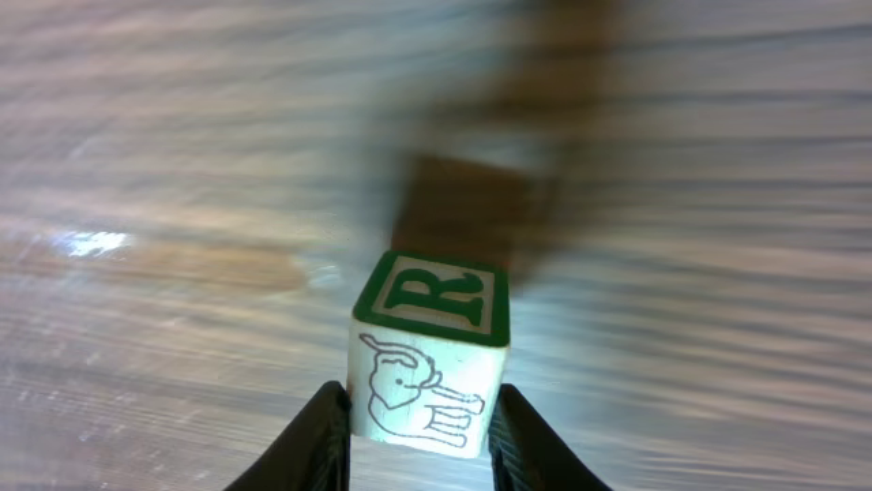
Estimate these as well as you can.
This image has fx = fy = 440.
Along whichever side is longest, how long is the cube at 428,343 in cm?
4.0
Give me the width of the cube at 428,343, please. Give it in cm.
2.8
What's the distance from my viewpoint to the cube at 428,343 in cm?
8.0
